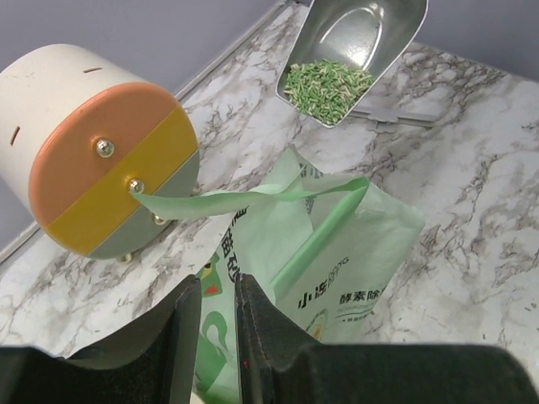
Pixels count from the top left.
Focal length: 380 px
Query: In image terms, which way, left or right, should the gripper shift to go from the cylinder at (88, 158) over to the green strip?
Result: Right.
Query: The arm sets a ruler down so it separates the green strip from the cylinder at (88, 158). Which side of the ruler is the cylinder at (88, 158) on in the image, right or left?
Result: Left.
